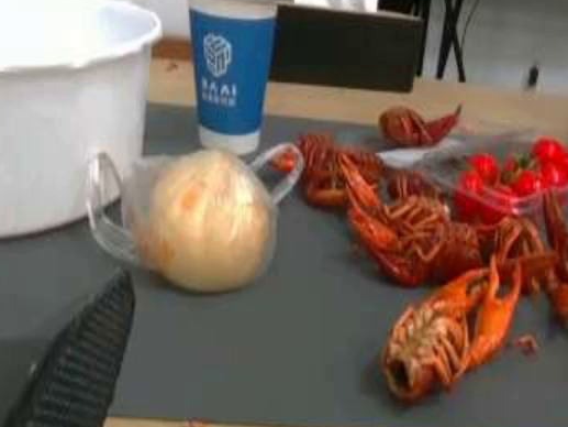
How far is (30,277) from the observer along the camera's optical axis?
0.32 metres

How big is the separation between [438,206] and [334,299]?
104mm

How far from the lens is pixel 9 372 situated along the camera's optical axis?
0.09 metres

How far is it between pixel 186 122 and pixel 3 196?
245 millimetres

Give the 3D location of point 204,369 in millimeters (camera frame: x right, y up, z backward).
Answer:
(-39, -59, -271)

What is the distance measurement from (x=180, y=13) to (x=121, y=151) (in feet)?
1.40

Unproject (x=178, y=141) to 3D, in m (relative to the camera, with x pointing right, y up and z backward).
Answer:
(-0.099, 0.050, -0.516)

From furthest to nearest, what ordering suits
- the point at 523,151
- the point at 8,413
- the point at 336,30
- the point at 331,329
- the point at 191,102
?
the point at 336,30 > the point at 191,102 > the point at 523,151 > the point at 331,329 > the point at 8,413

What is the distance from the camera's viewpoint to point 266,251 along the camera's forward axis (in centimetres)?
33.3

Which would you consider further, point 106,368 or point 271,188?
point 271,188

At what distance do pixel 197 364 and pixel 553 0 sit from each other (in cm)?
288.5

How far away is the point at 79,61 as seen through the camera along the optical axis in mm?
324

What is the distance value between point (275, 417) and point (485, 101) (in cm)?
61.0

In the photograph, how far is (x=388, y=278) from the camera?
0.35m

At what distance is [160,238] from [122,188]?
0.181 feet

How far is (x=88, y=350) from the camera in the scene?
10.2 cm

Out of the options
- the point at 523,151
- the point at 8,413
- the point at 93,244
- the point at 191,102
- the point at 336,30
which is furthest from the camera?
the point at 336,30

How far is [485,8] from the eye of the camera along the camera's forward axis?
8.757 feet

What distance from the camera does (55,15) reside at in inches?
19.08

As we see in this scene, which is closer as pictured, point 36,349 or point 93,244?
point 36,349

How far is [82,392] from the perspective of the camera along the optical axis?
3.93 inches

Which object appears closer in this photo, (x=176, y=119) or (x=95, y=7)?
(x=95, y=7)

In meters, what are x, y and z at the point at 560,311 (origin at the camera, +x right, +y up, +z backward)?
(0.169, -0.045, -0.324)
